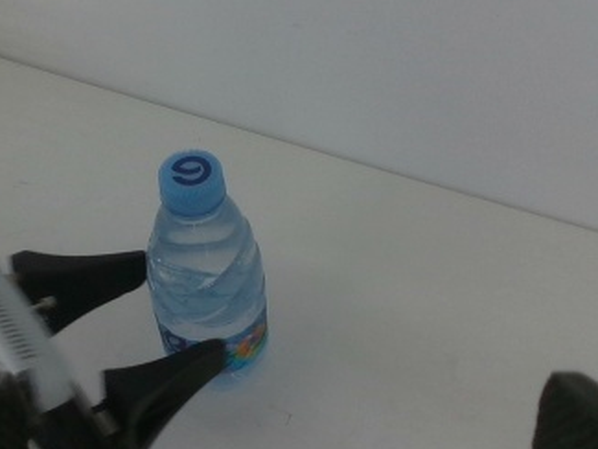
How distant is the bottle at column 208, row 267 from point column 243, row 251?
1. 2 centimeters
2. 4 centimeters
1.
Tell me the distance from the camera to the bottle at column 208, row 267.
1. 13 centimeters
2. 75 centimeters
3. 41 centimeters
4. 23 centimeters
3.
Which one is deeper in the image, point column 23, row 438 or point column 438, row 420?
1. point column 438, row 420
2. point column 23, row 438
1.
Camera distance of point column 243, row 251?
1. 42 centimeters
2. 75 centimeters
1.
